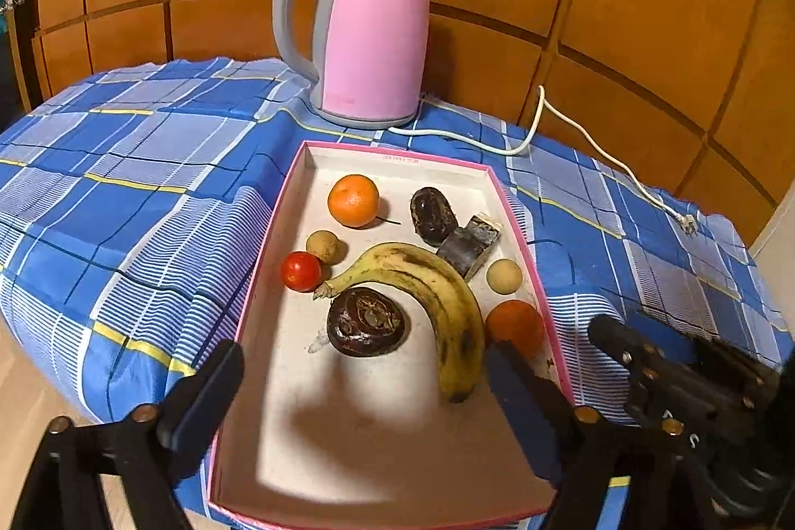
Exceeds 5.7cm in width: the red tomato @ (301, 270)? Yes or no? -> no
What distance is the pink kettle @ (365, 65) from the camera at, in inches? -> Looks like 13.4in.
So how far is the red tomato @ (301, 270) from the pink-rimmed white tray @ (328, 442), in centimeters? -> Around 10.4cm, point to point.
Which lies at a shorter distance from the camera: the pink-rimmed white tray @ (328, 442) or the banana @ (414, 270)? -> Closer: the pink-rimmed white tray
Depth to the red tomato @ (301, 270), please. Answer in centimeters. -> Roughly 20.9cm from the viewpoint.
